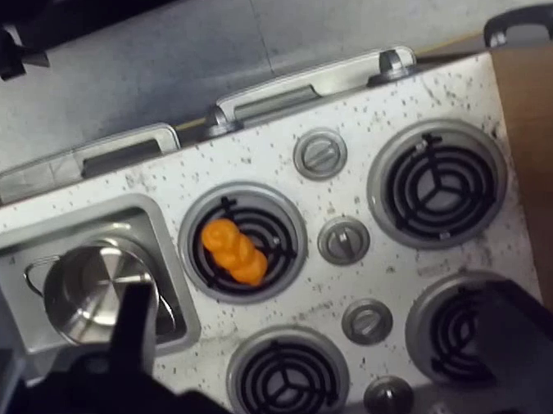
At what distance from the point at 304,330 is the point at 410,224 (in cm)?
15.6

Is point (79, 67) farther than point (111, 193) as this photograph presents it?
Yes

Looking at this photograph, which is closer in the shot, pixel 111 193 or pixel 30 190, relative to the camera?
pixel 111 193

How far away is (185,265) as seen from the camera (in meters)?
0.624

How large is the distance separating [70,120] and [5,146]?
0.145 meters

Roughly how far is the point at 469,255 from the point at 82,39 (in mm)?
829

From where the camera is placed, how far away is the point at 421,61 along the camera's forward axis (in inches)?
26.93

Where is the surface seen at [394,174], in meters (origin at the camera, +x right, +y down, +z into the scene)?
(0.114, -0.031, 0.604)

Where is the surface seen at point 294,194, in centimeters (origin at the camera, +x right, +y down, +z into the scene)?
(1.7, -1.3, 61.2)

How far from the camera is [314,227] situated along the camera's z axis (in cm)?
62.0

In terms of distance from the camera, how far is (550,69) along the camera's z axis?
0.483 metres

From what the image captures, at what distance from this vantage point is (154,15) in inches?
44.08

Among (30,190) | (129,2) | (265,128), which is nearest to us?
(265,128)

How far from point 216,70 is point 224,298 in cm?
63.7

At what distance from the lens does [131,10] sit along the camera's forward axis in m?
1.084

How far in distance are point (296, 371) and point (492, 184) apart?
27.5 cm

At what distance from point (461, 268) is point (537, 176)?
12.4cm

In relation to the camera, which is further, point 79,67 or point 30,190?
point 79,67

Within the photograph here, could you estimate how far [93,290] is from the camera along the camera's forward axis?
26.06 inches

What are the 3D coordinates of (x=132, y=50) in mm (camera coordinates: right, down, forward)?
(-274, -297, 1133)

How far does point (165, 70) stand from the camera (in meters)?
1.148

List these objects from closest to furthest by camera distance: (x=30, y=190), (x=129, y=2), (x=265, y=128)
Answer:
1. (x=265, y=128)
2. (x=30, y=190)
3. (x=129, y=2)

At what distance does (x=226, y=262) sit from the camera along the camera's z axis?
59.2 centimetres
